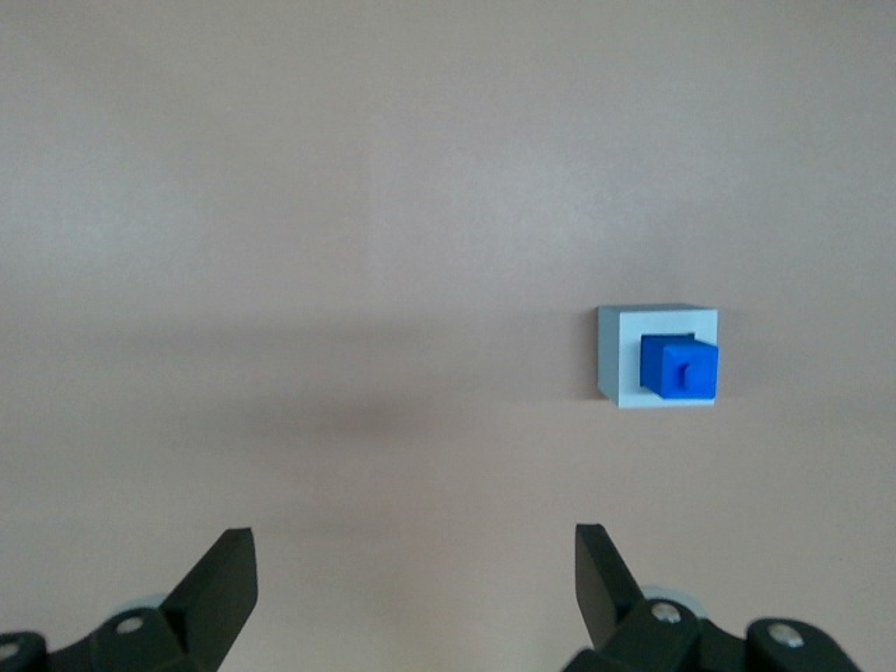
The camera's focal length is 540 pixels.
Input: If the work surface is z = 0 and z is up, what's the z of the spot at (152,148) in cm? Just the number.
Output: 0.0
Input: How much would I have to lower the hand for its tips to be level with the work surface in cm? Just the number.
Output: 42.8
